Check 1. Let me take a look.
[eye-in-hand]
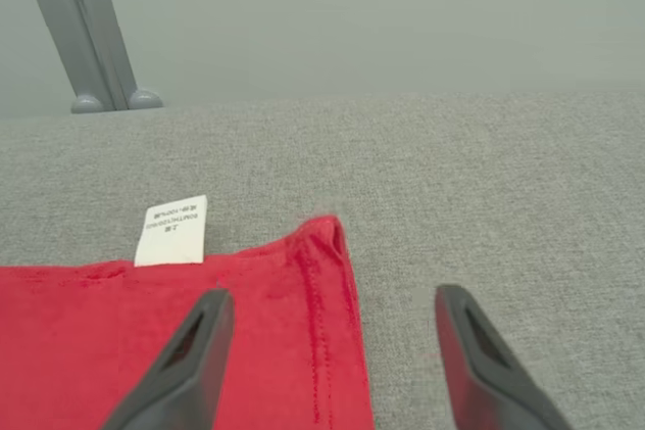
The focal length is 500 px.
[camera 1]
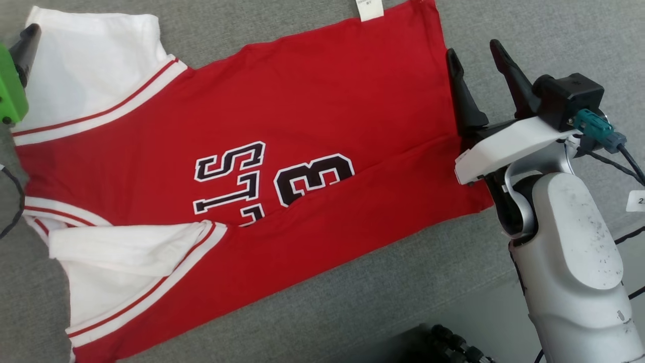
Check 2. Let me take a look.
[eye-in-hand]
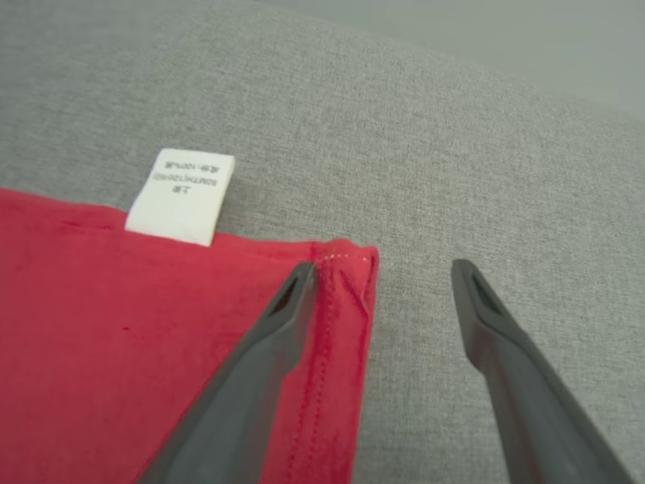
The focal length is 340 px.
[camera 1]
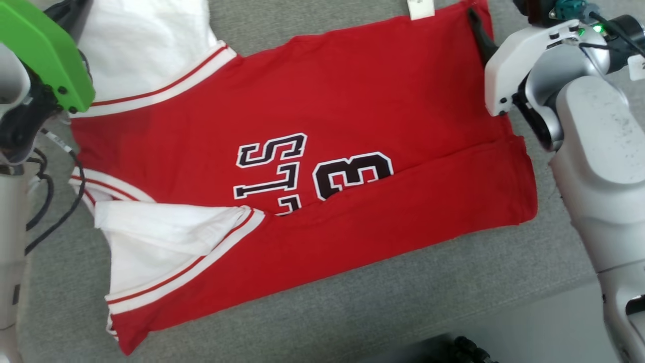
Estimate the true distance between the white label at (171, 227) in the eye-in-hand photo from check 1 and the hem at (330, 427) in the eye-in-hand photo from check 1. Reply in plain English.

The estimated distance from the hem at (330, 427) in the eye-in-hand photo from check 1 to the white label at (171, 227) in the eye-in-hand photo from check 1 is 10.1 centimeters.

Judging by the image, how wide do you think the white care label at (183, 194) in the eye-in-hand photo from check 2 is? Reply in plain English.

The breadth of the white care label at (183, 194) in the eye-in-hand photo from check 2 is about 2.6 centimeters.

